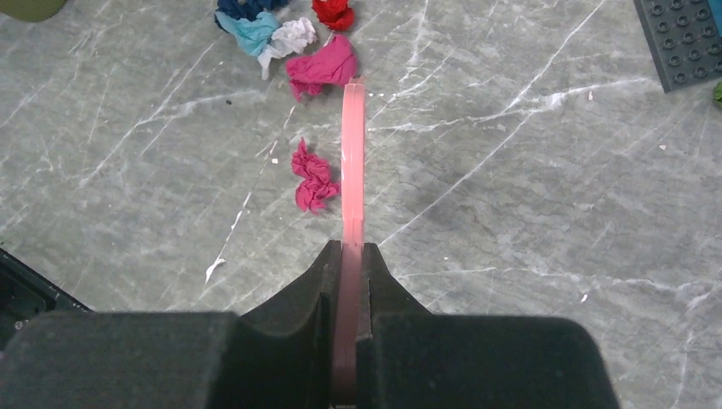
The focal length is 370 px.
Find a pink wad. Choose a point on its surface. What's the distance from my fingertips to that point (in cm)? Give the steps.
Where the fingertips would meet: pixel (353, 249), depth ≈ 14.9 cm
Pink wad: pixel (327, 67), depth ≈ 35.3 cm
Forward = object depth - fingertip depth = 35.3 - 14.9 = 20.4 cm
Right of the fingertips ≈ -3.3 cm
Down from the fingertips ≈ -14.8 cm
Distance = sqrt(forward^2 + right^2 + down^2) = sqrt(20.4^2 + (-3.3)^2 + (-14.8)^2) = 25.4 cm
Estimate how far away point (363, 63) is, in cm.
37.9
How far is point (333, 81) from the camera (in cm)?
35.4
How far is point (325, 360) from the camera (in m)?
0.10
